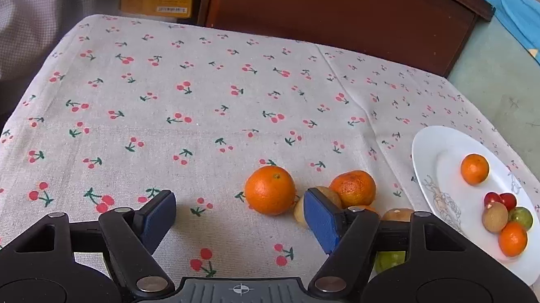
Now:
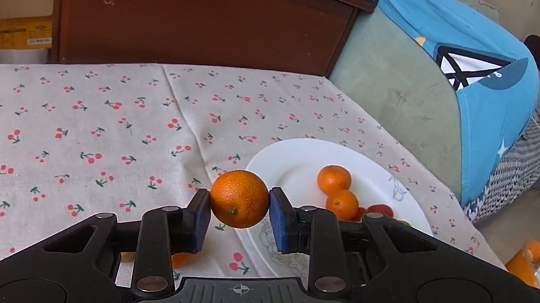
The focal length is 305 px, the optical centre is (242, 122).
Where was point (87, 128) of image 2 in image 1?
[263, 90]
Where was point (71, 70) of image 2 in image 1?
[231, 35]
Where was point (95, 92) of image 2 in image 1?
[261, 59]
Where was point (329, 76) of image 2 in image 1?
[447, 78]
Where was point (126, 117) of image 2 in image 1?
[297, 85]
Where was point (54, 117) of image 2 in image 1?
[224, 75]
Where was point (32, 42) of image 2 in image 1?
[162, 9]
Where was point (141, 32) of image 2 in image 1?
[295, 10]
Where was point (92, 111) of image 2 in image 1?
[262, 75]
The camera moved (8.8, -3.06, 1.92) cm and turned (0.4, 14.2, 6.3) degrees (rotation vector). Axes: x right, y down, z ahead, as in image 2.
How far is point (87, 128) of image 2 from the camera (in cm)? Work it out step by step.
Same point in image 1: (263, 90)
Lens distortion: too large to triangulate
Depth by eye ≈ 25.0 cm
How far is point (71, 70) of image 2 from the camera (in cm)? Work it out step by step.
Same point in image 1: (231, 35)
Lens distortion: too large to triangulate
Depth by eye ≈ 30.2 cm
